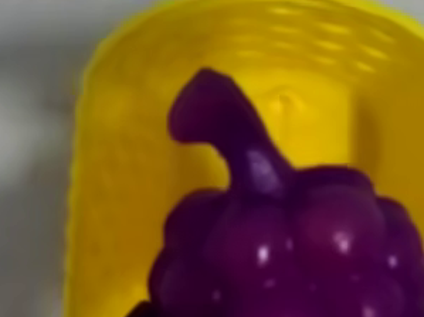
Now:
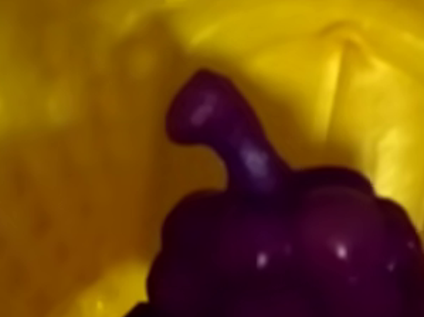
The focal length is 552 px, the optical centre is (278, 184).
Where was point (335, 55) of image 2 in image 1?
[279, 106]
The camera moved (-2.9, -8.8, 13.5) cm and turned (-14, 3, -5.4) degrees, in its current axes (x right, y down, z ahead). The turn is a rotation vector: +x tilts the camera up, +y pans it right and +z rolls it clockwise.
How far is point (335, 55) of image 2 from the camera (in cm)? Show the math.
Match in image 1: (279, 106)
Lens distortion: small
With the camera's turn undone = (279, 106) rotated by (14, -3, 5.4) degrees = (264, -40)
Disparity in y = -40 − 55 = -95 px
Pixels from centre = -40 − 184 = -224 px
Depth = (focal length × move down − pixels from centre × move ahead) / disparity = (552 × (-8.8) − (-224) × 13.5) / (-95) = (-4857.6 − (-3024)) / (-95) = -1833.6 / (-95) = 19.3 cm
